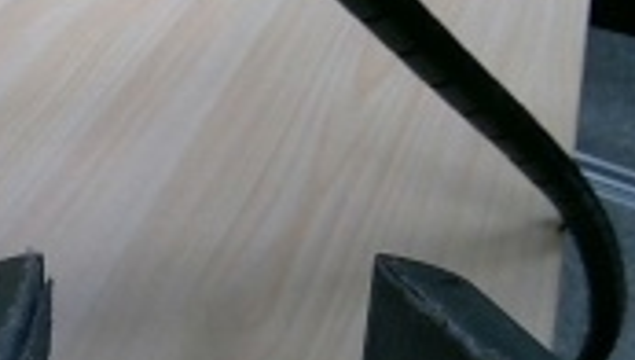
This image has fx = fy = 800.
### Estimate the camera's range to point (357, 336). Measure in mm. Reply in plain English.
Seen from the camera, point (357, 336) lies at a depth of 196 millimetres.

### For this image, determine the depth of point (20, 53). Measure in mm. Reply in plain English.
From the look of it, point (20, 53) is 242 millimetres from the camera.

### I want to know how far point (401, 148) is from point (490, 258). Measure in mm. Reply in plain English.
Straight-line distance, point (401, 148) to point (490, 258): 45 millimetres.

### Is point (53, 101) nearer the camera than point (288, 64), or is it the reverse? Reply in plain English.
In this photo, of point (53, 101) and point (288, 64), the one closer to the camera is point (53, 101).

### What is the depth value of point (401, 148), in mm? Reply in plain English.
The camera's distance to point (401, 148) comes out to 253 millimetres.

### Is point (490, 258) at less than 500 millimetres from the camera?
yes

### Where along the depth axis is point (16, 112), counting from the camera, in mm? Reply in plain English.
Point (16, 112) sits 223 millimetres from the camera.

